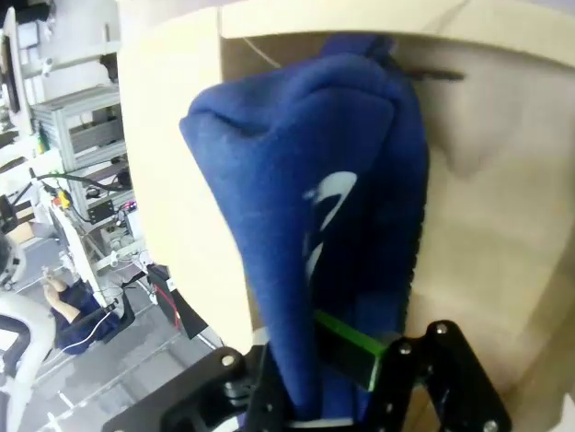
Quick one: depth of the box wall at (172, 179)?
[A] 18 inches [B] 76 inches [C] 9 inches [D] 37 inches
[C]
Between the surface at (486, 134) and the surface at (227, 150), which is at greater depth?
[A] the surface at (486, 134) [B] the surface at (227, 150)
[A]
Seen from the camera, which is farther off, the surface at (107, 114) or the surface at (200, 215)?
[A] the surface at (200, 215) [B] the surface at (107, 114)
[B]
What's the distance from my viewpoint to the surface at (492, 165)?
[A] 2 inches [B] 3 inches [C] 6 inches
[C]
Which of these two is further from the camera: the surface at (354, 37), the surface at (20, 76)?
[A] the surface at (20, 76) [B] the surface at (354, 37)
[A]
